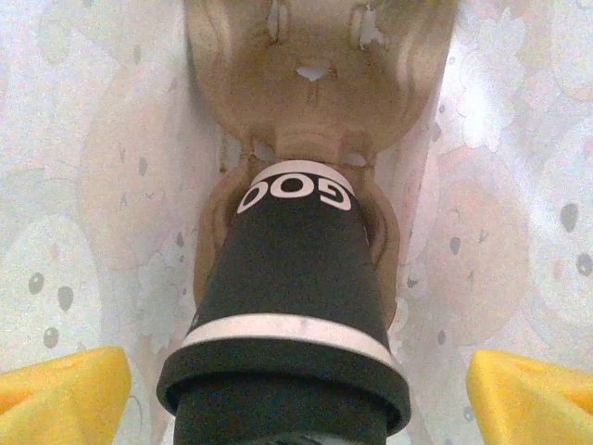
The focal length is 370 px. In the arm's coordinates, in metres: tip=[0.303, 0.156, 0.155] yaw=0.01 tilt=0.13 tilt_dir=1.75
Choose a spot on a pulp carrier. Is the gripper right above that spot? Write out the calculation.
Pulp carrier: pixel (315, 83)
Where the gripper would land: (299, 345)
Gap right in the image: about 0.005 m
Gap up in the image: about 0.076 m
Image right, in the arm's axes = (cos(yaw), sin(yaw)) = (cos(0.01), sin(0.01)) = (1.000, 0.010)
Image up, in the arm's axes = (-sin(yaw), cos(yaw)) = (-0.010, 1.000)
Move = gap right * image right + gap up * image up = 0.005 * (1.000, 0.010) + 0.076 * (-0.010, 1.000) = (0.004, 0.076) m
New position = tip + move = (0.303, 0.156) + (0.004, 0.076) = (0.307, 0.232) m
Distance to move = sqrt(0.004^2 + 0.076^2) = 0.076 m
Lined up (within 0.02 m)? 0.076 >= 0.02, so no
